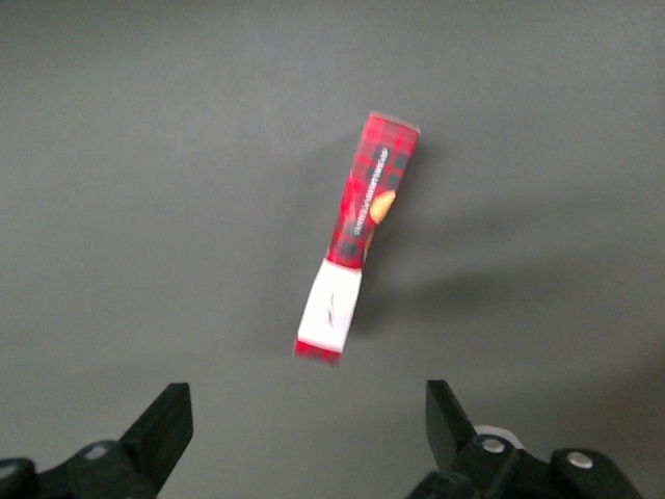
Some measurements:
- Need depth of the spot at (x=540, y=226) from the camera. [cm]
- 40.9 centimeters
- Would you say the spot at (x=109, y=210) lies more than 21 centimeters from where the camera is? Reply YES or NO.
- YES
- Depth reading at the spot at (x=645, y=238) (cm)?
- 40.6 centimeters
